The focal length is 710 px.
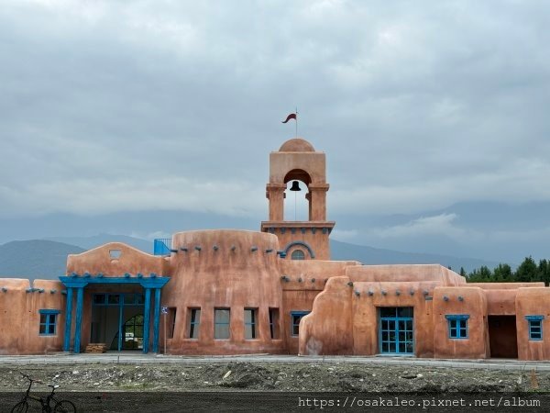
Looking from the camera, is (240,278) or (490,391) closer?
(490,391)

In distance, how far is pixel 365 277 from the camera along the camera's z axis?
34219 millimetres

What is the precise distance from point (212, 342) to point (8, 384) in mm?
10468

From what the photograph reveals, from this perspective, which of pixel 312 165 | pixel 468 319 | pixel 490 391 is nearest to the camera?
pixel 490 391

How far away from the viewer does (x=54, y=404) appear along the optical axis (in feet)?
65.2

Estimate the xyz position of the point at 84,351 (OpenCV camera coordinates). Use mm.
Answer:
(-9310, 7067, 34719)

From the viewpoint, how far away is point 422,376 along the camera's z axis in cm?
2491

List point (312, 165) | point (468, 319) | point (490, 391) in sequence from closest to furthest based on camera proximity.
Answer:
point (490, 391) < point (468, 319) < point (312, 165)

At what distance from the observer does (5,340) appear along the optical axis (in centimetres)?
3328

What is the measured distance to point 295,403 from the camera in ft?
67.1

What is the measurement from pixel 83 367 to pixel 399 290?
1422 cm

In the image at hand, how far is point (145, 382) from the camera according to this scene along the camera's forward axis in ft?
83.9

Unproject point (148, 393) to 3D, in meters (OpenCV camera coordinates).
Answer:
(-4.03, 5.96, 22.66)

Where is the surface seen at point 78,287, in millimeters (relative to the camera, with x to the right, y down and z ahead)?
(-9494, 3917, 34250)

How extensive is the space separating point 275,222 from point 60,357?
52.0 feet

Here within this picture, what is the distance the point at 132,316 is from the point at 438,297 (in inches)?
624

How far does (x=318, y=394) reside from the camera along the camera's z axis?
22.7 m

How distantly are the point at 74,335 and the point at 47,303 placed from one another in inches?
80.5

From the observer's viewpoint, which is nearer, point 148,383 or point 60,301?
point 148,383

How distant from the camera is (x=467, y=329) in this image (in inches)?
1224

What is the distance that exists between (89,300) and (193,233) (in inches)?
248

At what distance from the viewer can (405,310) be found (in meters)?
32.8

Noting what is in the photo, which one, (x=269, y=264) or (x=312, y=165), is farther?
(x=312, y=165)
